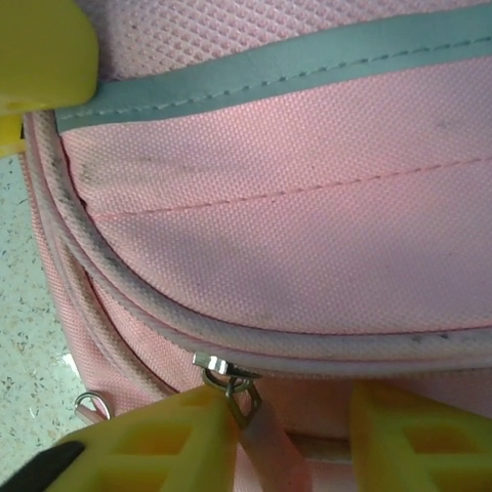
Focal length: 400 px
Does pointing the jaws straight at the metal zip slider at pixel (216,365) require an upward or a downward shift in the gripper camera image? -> up
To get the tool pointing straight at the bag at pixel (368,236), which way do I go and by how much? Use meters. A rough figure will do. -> 0.01 m right; 0.04 m up
